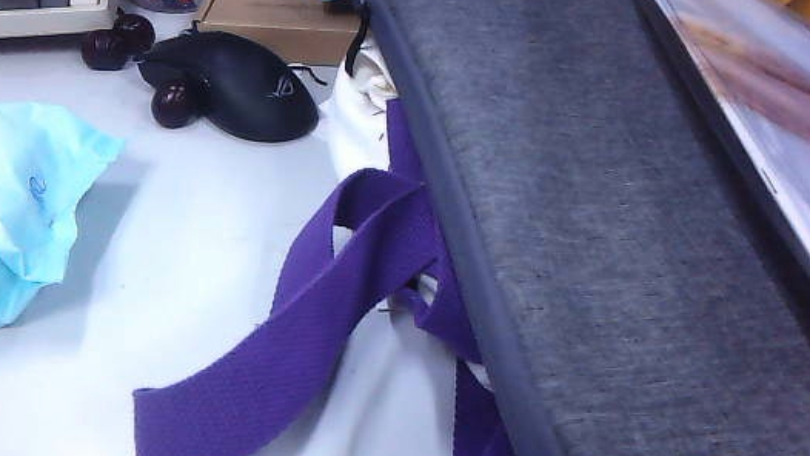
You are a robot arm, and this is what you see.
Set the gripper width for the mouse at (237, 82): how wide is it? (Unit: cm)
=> 5.6cm
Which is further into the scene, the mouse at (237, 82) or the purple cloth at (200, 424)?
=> the mouse
